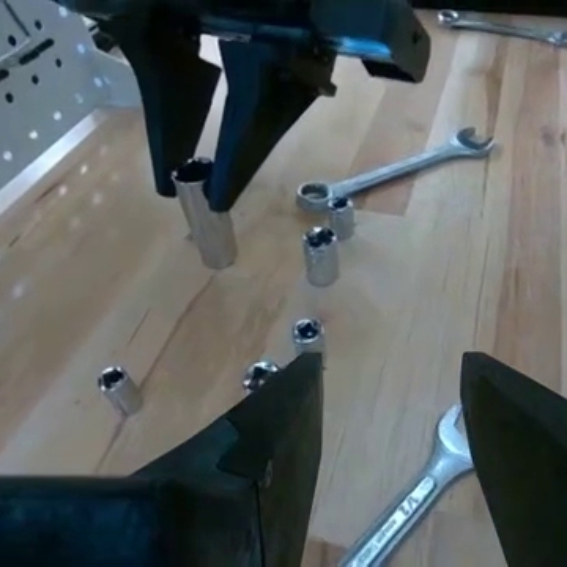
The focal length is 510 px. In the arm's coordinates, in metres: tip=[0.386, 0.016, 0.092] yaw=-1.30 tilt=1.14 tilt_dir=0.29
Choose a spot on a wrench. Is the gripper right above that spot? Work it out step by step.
Wrench: pixel (407, 504)
Going straight down, the gripper lands at: (395, 536)
Offset right in the image ≈ 0.005 m
Offset up in the image ≈ 0.011 m
Image right, in the arm's axes = (cos(yaw), sin(yaw)) = (cos(-1.30), sin(-1.30)) = (0.267, -0.964)
Image up, in the arm's axes = (-sin(yaw), cos(yaw)) = (0.964, 0.267)
Move = offset right × image right + offset up × image up = 0.005 × (0.267, -0.964) + 0.011 × (0.964, 0.267) = (0.012, -0.002) m
New position = tip + move = (0.386, 0.016) + (0.012, -0.002) = (0.398, 0.014) m
Distance to move = √(0.012² + (-0.002)²) = 0.012 m
Lined up (within 0.02 m)? 0.012 < 0.02, so yes
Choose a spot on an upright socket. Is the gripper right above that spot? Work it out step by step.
Upright socket: pixel (208, 237)
Going straight down, the gripper lands at: (395, 536)
Offset right in the image ≈ -0.086 m
Offset up in the image ≈ 0.133 m
Image right, in the arm's axes = (cos(yaw), sin(yaw)) = (cos(-1.30), sin(-1.30)) = (0.267, -0.964)
Image up, in the arm's axes = (-sin(yaw), cos(yaw)) = (0.964, 0.267)
Move = offset right × image right + offset up × image up = -0.086 × (0.267, -0.964) + 0.133 × (0.964, 0.267) = (0.105, 0.118) m
New position = tip + move = (0.386, 0.016) + (0.105, 0.118) = (0.491, 0.134) m
Distance to move = √(0.105² + 0.118²) = 0.158 m
Lined up (within 0.02 m)? 0.158 ≥ 0.02, so no
